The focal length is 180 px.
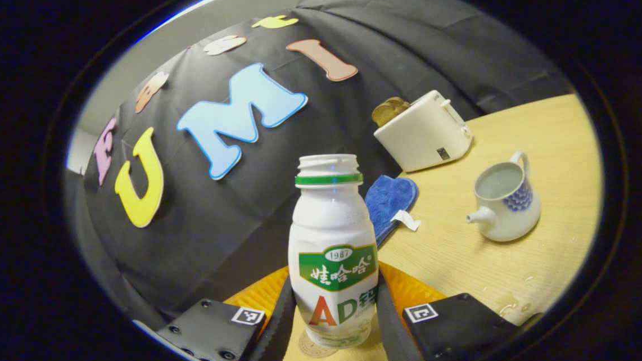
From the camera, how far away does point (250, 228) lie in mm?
467

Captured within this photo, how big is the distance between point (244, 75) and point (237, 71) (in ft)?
0.153

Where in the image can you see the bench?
[477,264]

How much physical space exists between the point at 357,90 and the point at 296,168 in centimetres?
34.8

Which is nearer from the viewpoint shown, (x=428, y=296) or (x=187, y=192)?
(x=428, y=296)

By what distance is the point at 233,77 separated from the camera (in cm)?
47.2

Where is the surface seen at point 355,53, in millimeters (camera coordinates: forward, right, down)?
(519, 120, -558)

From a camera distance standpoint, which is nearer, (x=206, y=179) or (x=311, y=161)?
(x=311, y=161)

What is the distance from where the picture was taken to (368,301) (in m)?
0.089

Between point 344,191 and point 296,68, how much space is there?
60.2 cm

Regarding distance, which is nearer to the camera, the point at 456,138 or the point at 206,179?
the point at 456,138

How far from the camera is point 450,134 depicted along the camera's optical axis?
280mm

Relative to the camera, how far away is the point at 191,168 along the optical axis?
0.452 m

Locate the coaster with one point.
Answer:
(315, 346)

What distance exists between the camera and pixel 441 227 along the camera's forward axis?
212 millimetres

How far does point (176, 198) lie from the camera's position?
0.443 metres

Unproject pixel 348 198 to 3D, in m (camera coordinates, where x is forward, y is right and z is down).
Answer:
(0.094, 0.014, 0.011)

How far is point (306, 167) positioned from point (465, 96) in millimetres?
629

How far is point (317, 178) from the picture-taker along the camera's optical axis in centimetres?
8.9
